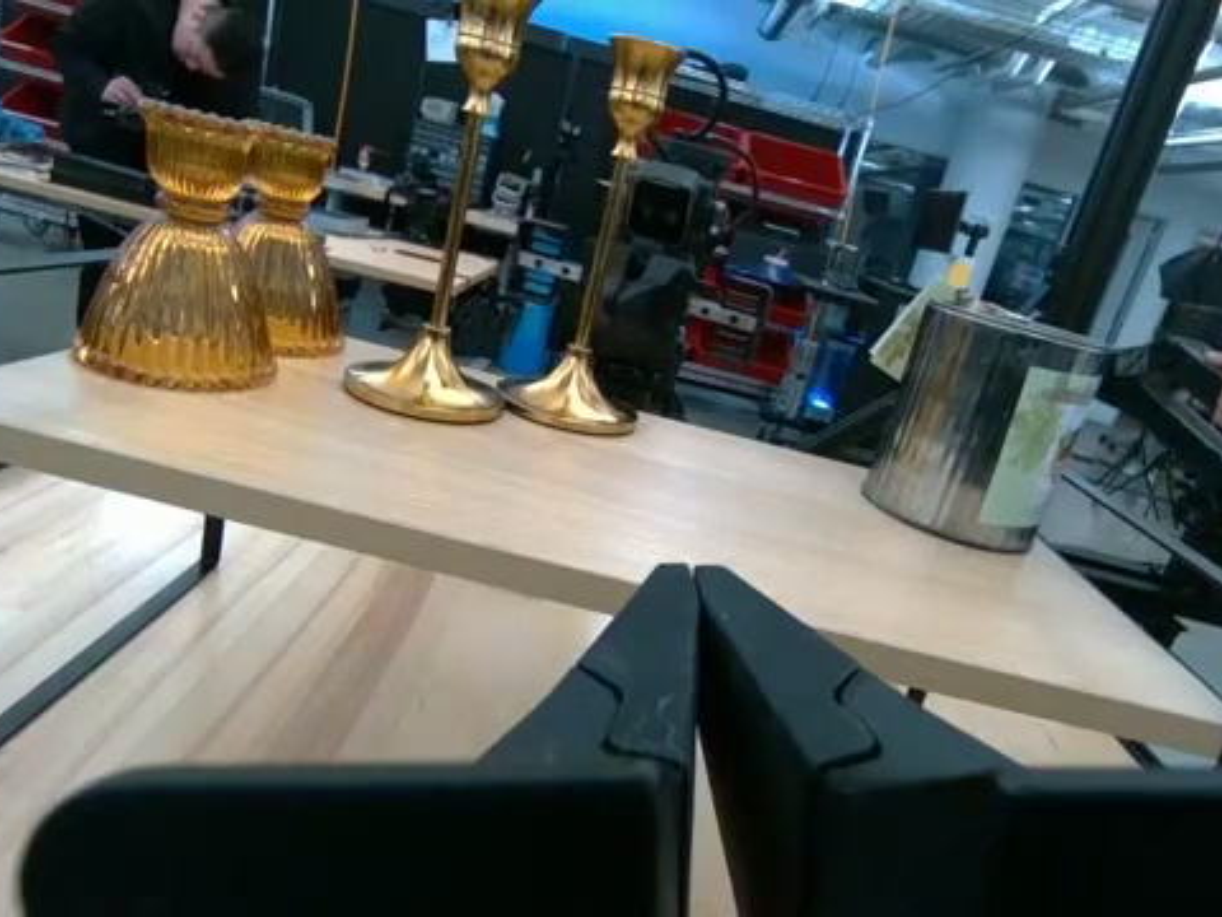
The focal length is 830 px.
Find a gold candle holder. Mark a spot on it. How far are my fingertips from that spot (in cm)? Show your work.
Where the fingertips would meet: at (697, 610), depth ≈ 11.0 cm
Gold candle holder: at (174, 327), depth ≈ 28.8 cm
Forward = object depth − fingertip depth = 28.8 − 11.0 = 17.8 cm
Right of the fingertips ≈ -16.7 cm
Down from the fingertips ≈ -6.8 cm
Straight-line distance = √(forward² + right² + down²) = √(17.8² + (-16.7)² + (-6.8)²) = 25.3 cm
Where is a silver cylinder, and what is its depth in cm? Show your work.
Pixel: (1001, 383)
Edges: (945, 537), (1021, 320)
Span in the image = √((1021 − 945)² + (537 − 320)²) = 230 px
Actual span ≈ 9.2 cm
Distance from the camera = focal length × actual span / span in the image = 830 × 9.2 / 230 = 33.2 cm
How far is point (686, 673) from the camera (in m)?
0.075
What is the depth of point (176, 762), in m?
0.318
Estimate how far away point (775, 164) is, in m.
4.614
